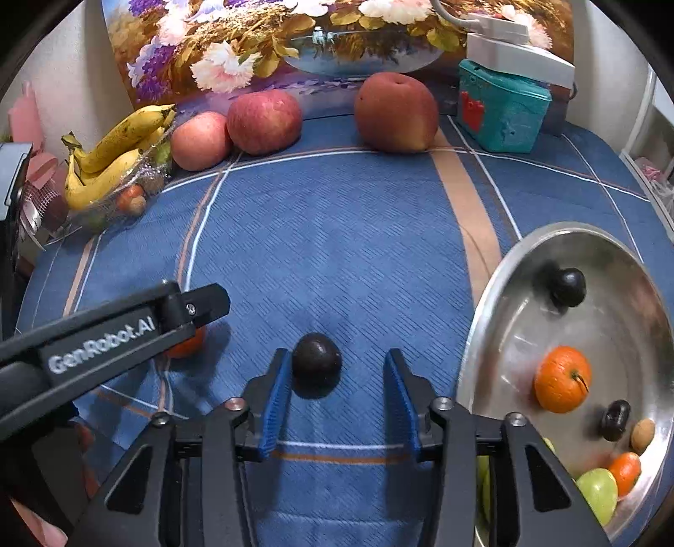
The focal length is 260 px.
Between the small dark round plum seen at <316, 362> and the blue checked tablecloth seen at <337, 235>, what's closest to the camera? Answer: the small dark round plum
Between the spot at <498, 285> and the spot at <257, 272>, what's closest to the camera? Answer: the spot at <498, 285>
Between the spot at <410, 366> and the spot at <308, 113>, what's closest to the camera? Answer: the spot at <410, 366>
Between the spot at <409, 313> and the spot at <367, 471>, what's closest to the camera? Answer: the spot at <367, 471>
please estimate depth for the spot at <301, 431> Answer: roughly 12.0 centimetres
Estimate the real-world distance between the small dark round plum seen at <316, 362> and the blue checked tablecloth seen at <337, 235>. Answer: roughly 8.6 centimetres
